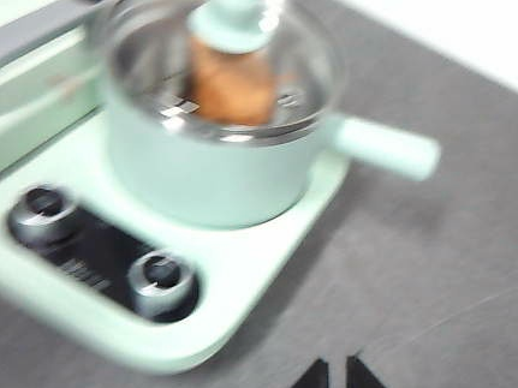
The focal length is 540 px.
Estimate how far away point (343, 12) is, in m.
0.713
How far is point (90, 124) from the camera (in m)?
0.405
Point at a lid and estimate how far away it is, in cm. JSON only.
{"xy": [146, 33], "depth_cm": 37.2}
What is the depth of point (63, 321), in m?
0.322
